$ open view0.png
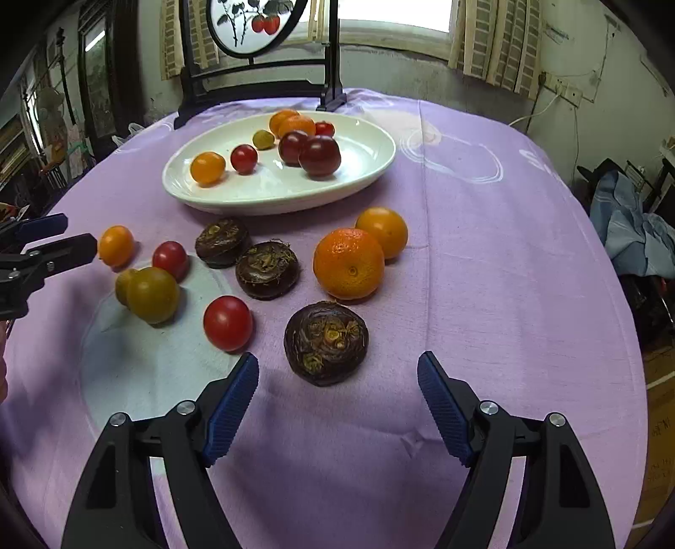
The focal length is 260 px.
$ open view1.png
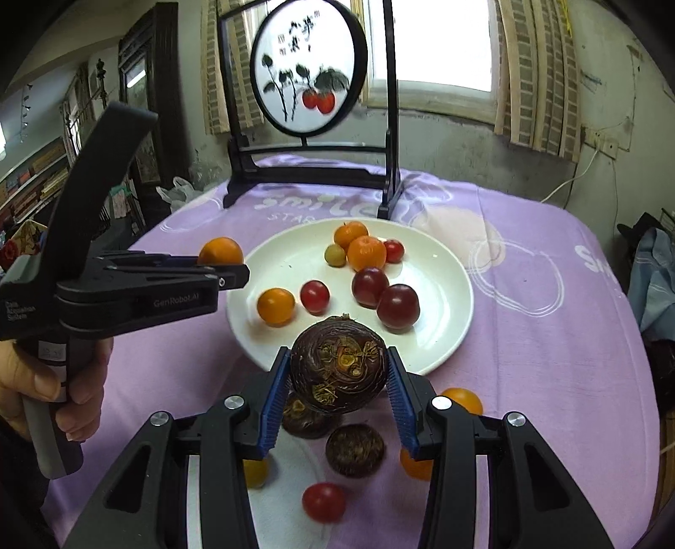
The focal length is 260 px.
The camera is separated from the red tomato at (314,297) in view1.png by 9.9 inches.
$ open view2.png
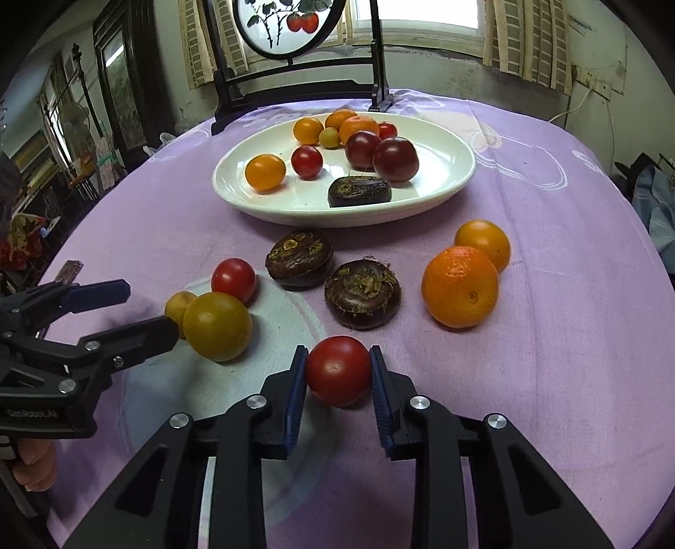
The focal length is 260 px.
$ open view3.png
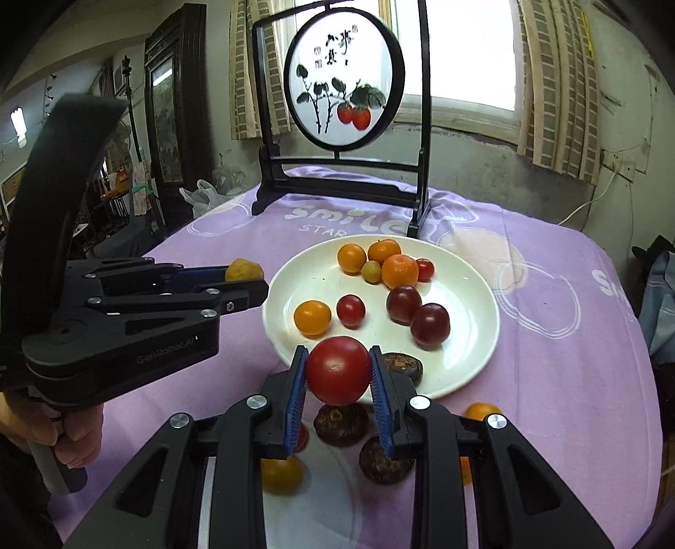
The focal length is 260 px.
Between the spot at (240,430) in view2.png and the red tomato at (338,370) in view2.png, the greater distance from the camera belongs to the red tomato at (338,370) in view2.png.
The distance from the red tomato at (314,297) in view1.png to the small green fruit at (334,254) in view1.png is 3.1 inches.
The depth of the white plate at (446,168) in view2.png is 8.6 inches.
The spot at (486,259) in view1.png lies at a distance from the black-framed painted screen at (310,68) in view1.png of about 16.2 inches.
